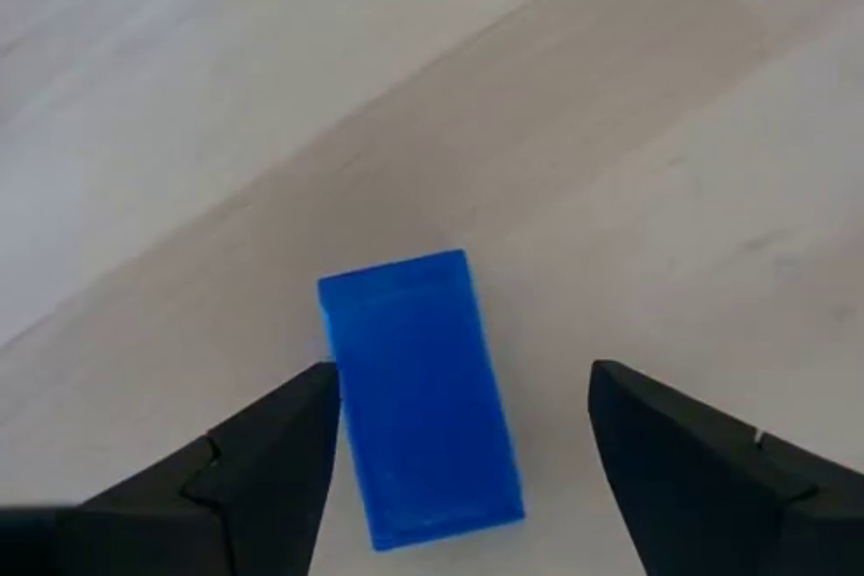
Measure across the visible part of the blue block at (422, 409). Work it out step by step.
Actual size ≈ 6.2 cm
Endpoints: (391, 265), (450, 535)
Apparent size = √((450 − 391)² + (535 − 265)²) = 276 px
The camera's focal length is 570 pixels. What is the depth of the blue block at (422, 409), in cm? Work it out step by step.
Depth = focal length × actual size ÷ apparent size = 570 × 6.2 ÷ 276 = 12.8 cm
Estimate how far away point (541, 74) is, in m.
0.147
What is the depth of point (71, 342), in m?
0.149
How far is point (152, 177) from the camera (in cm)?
15.0
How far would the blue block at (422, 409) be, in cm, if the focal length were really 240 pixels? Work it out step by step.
Depth = focal length × actual size ÷ apparent size = 240 × 6.2 ÷ 276 = 5.4 cm
